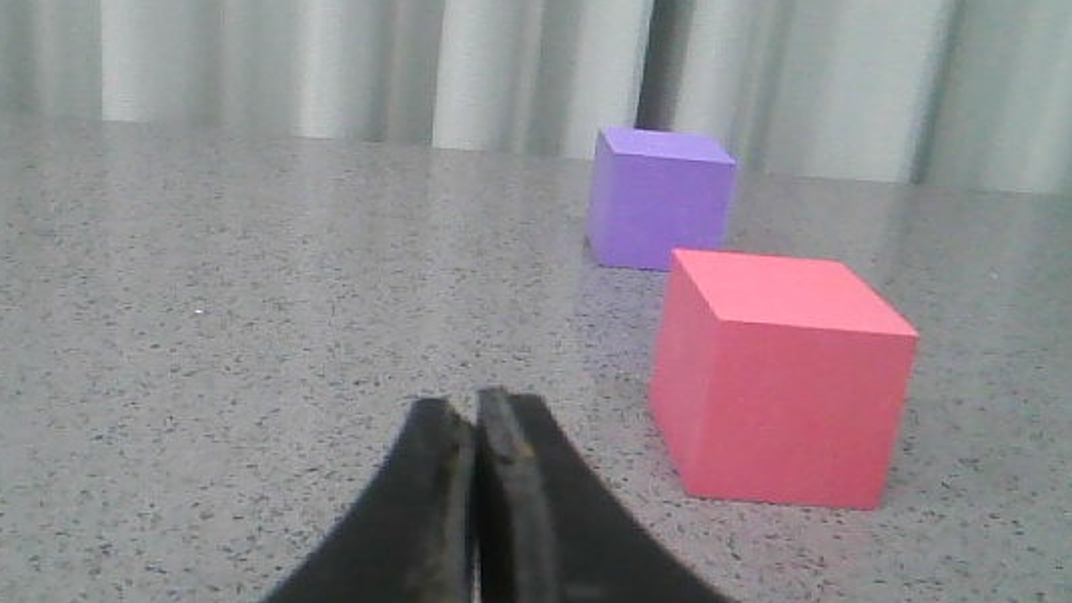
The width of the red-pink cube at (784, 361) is 0.083 meters.
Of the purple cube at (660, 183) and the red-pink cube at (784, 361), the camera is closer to the red-pink cube.
